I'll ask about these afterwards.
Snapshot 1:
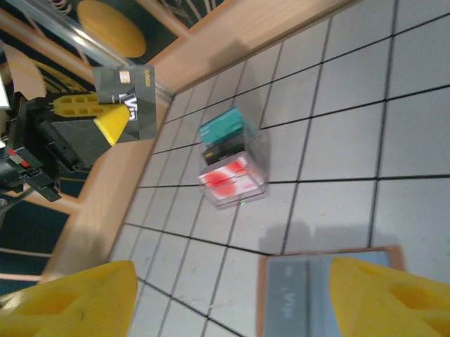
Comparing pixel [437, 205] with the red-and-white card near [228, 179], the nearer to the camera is pixel [437, 205].
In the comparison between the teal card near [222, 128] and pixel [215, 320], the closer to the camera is pixel [215, 320].
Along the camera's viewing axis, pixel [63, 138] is 247 mm out.
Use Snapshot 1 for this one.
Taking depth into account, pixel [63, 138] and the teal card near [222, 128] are 238 mm apart.
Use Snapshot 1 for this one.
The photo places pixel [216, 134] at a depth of 445 mm.
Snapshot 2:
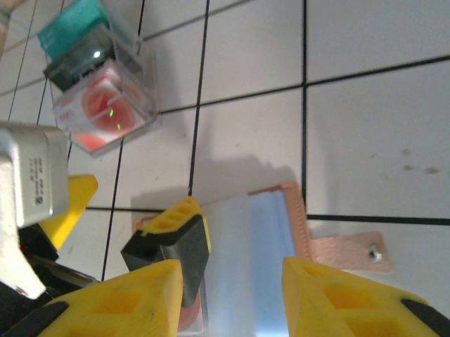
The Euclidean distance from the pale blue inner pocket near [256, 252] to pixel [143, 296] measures 138 mm.
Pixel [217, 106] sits 250 mm from the camera.
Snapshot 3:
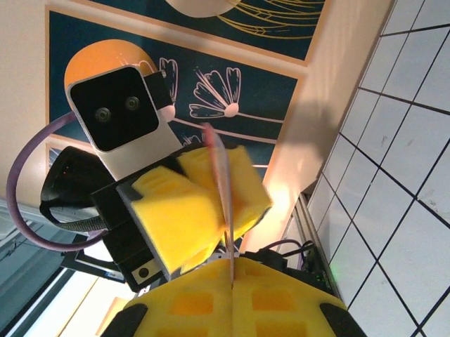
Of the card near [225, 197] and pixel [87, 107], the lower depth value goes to the card near [225, 197].
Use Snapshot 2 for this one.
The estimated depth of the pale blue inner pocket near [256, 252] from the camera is 196 mm.
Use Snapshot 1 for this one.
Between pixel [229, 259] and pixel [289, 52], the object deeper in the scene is pixel [289, 52].
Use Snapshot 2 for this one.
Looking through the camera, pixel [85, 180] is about 230 mm away.
